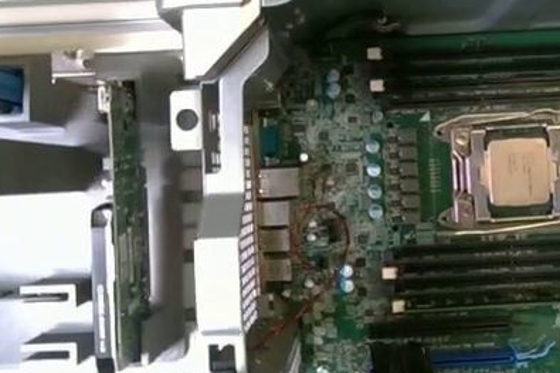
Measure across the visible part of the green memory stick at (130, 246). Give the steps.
Actual size: about 16.3 cm
Edges: (126, 81), (133, 362)
Apparent size = sqrt((133 - 126)^2 + (362 - 81)^2) = 281 px
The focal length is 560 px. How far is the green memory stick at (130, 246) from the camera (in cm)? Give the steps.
Depth = focal length * actual size / apparent size = 560 * 16.3 / 281 = 32.5 cm
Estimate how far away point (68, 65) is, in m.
0.255
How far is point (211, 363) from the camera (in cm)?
20.6
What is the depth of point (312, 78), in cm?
36.1
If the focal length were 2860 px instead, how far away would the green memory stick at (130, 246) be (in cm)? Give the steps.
Depth = focal length * actual size / apparent size = 2860 * 16.3 / 281 = 165.9 cm
